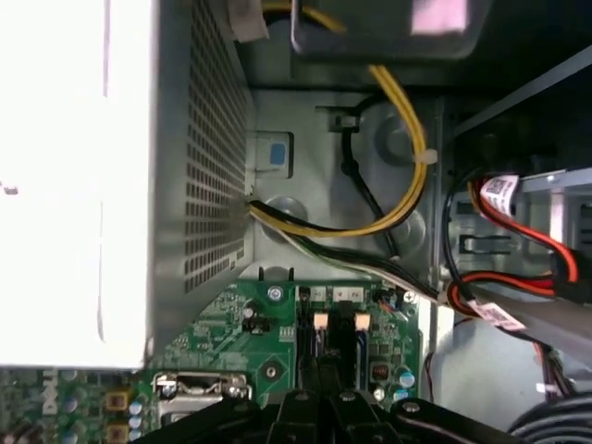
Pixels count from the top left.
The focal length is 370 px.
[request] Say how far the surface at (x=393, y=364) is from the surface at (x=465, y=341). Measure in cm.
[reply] 5.1
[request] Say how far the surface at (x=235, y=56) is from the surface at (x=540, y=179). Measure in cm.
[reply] 11.8
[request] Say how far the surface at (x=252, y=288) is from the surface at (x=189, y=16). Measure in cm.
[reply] 14.8
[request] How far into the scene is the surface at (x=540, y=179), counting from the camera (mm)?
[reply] 131
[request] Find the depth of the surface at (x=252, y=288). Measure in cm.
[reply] 20.0
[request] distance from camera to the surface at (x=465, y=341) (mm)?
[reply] 215
